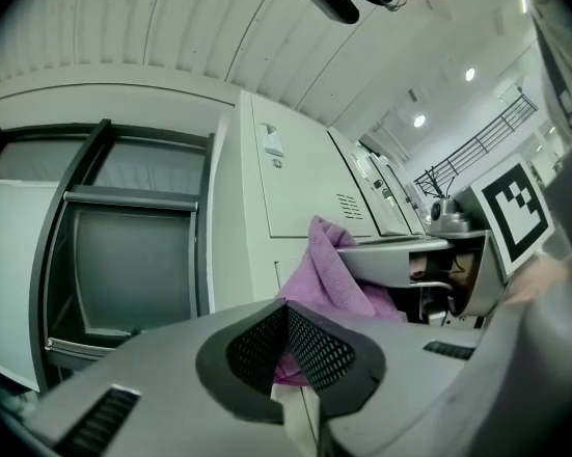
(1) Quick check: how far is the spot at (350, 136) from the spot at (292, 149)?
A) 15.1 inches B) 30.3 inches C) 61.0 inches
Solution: C)
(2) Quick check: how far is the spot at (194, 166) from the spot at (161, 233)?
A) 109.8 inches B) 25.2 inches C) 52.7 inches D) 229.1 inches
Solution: B)
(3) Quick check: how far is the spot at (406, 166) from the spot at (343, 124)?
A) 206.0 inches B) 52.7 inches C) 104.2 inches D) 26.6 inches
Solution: A)
